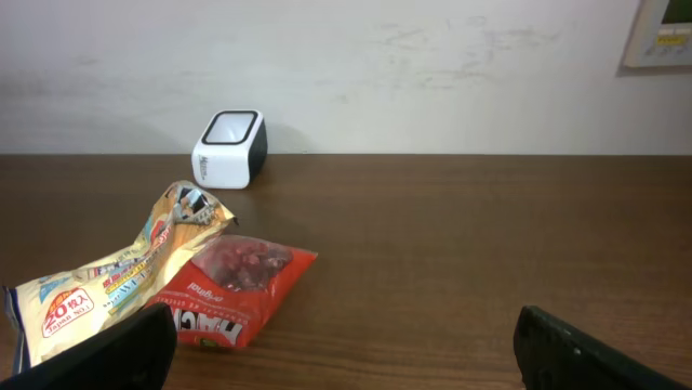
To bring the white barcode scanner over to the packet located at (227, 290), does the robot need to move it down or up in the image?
down

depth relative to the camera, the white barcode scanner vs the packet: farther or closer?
farther

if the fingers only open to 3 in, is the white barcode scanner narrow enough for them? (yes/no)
no

